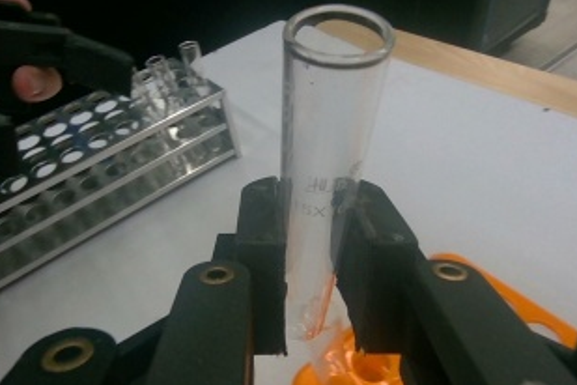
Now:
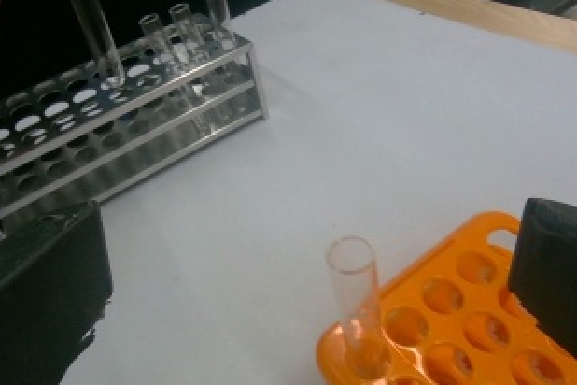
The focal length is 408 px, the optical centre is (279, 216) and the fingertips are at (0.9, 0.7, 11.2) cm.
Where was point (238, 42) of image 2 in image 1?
[211, 89]
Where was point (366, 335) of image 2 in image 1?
[335, 373]
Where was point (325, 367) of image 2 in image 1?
out of view
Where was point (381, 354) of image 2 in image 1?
out of view
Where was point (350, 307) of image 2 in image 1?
[319, 355]
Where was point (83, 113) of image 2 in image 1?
[61, 156]
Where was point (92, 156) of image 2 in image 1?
[71, 198]
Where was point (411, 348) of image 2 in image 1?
[376, 382]
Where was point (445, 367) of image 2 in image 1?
out of view
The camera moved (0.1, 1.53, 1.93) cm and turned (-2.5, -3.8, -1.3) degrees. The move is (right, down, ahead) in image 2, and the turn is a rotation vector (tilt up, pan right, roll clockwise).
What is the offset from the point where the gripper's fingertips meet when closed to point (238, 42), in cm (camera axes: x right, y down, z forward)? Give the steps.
Match in image 1: (211, 89)
Lens distortion: small
Corrected for the turn = (211, 89) rotated by (2.5, 3.8, 1.3) degrees = (241, 69)
Disparity in y = 69 - 42 = 27 px
Pixels from centre = 69 - 216 = -147 px
Depth = (focal length × move down - pixels from centre × move ahead) / disparity = (408 × 1.53 - (-147) × 1.93) / 27 = (624.24 - (-283.71)) / 27 = 907.95 / 27 = 33.6 cm
Right of the camera ≈ -3.4 cm
Down from the camera ≈ -14.5 cm
Offset = (right, down, depth) - fingertips = (-3.4, -14.5, 33.6) - (0.9, 0.7, 11.2) = (-4.3, -15.2, 22.4) cm
Between the fingers? no
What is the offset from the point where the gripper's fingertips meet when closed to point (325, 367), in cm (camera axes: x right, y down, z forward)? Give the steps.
Match in image 1: out of view, so can't triangulate
Depth ≈ 17.0 cm
Right of the camera = (x - centre x) × depth / focal length = (325 - 279) × 17.0 / 408 = 1.9 cm
Down from the camera = (y - centre y) × depth / focal length = (367 - 216) × 17.0 / 408 = 6.3 cm
Offset = (right, down, depth) - fingertips = (1.9, 6.3, 17.0) - (0.9, 0.7, 11.2) = (1.0, 5.6, 5.8) cm
Between the fingers? no
